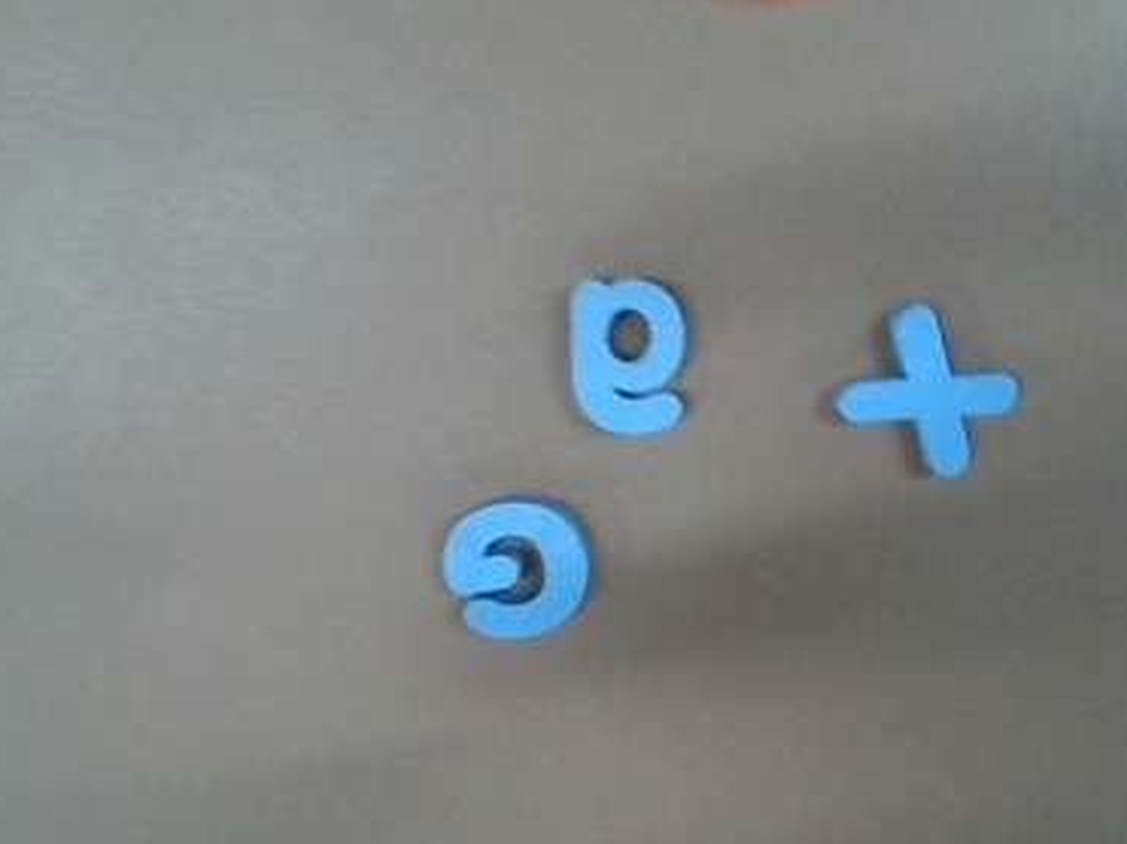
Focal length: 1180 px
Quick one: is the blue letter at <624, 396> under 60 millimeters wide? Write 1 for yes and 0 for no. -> 1
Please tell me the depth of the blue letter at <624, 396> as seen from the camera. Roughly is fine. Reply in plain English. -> That's 257 millimeters.
